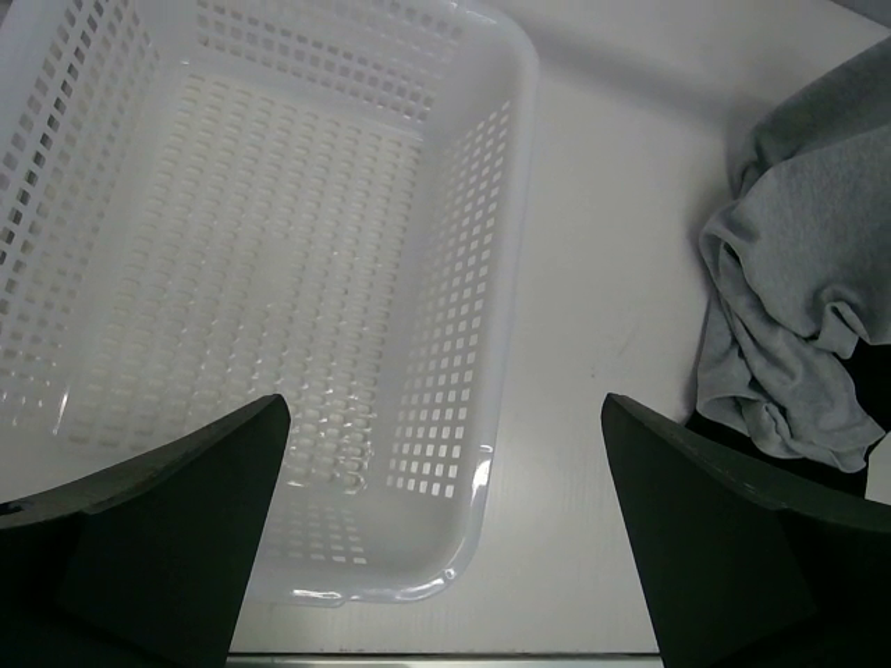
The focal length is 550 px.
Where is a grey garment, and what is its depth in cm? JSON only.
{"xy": [797, 253], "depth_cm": 45.1}
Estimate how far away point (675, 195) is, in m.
0.50
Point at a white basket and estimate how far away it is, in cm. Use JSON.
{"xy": [261, 194], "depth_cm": 37.3}
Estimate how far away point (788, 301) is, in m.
0.45
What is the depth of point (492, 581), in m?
0.38
